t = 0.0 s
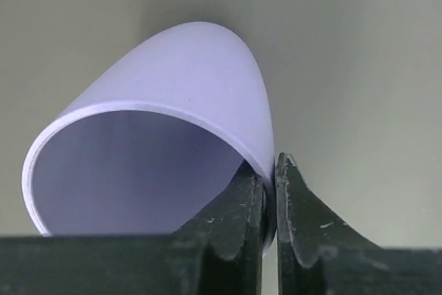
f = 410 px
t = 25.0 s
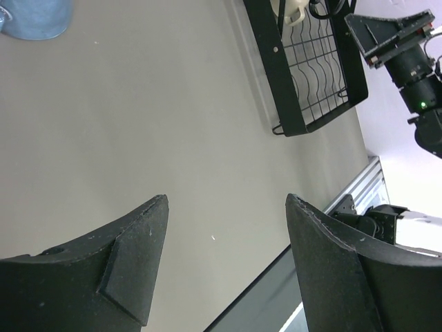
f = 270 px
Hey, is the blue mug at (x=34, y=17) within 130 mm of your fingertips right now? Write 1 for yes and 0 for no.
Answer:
0
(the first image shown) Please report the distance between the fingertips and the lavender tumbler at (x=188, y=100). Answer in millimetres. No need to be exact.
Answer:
45 mm.
